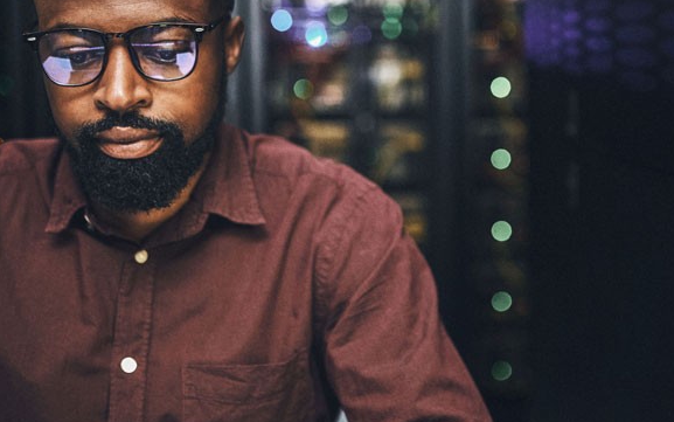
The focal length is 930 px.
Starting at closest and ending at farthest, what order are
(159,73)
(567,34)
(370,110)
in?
(159,73) → (567,34) → (370,110)

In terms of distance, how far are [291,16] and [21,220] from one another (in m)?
2.72

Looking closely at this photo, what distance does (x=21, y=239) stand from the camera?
1352 millimetres

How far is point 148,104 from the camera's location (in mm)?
1164

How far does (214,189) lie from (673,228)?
2.05 feet

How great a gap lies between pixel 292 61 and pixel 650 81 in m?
2.88

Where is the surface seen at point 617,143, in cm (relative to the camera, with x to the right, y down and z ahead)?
(41, -10, 137)

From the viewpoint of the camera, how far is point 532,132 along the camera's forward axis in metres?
1.91

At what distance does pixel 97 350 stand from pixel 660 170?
78cm

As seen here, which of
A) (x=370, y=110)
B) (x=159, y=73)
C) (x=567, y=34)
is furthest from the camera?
(x=370, y=110)

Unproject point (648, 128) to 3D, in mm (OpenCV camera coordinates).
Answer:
(411, -109, 1221)

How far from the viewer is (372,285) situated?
1.28 m

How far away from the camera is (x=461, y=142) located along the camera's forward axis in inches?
145

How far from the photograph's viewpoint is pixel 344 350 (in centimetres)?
126

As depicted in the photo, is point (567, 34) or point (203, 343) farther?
point (567, 34)

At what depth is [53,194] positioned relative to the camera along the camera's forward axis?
138cm

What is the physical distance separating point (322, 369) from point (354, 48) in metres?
2.67

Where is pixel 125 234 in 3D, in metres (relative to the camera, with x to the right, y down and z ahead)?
(-0.30, 0.03, 1.35)

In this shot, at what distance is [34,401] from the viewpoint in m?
1.28

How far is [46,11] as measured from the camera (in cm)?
121

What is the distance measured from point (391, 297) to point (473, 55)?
2583mm

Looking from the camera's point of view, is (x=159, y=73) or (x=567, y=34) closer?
(x=159, y=73)

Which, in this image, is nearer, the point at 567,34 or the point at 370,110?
the point at 567,34
